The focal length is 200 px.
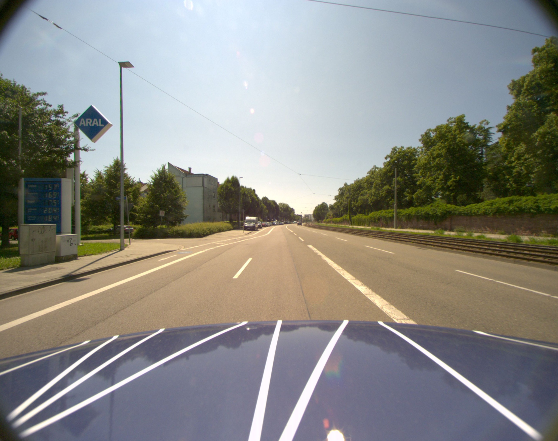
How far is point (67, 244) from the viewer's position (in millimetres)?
7474

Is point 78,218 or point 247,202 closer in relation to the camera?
point 78,218

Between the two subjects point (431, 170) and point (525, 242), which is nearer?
point (525, 242)

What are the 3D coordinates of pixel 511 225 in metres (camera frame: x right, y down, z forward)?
(20.20, 0.30, 17.14)

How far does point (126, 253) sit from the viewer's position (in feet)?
34.3

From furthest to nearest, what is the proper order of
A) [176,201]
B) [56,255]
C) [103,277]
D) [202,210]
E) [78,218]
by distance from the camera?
[202,210] > [176,201] > [78,218] > [56,255] > [103,277]

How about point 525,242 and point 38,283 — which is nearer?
point 38,283

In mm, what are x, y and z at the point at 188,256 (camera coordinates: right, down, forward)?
(-4694, 1717, 10051)

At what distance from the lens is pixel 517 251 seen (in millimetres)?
10294

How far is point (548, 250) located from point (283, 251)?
13813 mm

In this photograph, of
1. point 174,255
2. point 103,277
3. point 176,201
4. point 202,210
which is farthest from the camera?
point 202,210

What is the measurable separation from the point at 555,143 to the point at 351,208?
4596 centimetres

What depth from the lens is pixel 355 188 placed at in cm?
6251

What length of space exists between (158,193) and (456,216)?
3458 cm

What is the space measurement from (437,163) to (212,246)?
30330 mm

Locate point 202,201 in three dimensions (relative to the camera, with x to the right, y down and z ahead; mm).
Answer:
(-15548, -4251, 39079)

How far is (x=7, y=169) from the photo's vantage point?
882 cm

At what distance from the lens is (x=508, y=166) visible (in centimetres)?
2246

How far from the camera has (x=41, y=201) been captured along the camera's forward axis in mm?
8784

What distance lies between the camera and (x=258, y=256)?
947 cm

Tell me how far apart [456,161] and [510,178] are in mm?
5698

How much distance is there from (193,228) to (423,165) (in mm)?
33384

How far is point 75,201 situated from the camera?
11129 mm
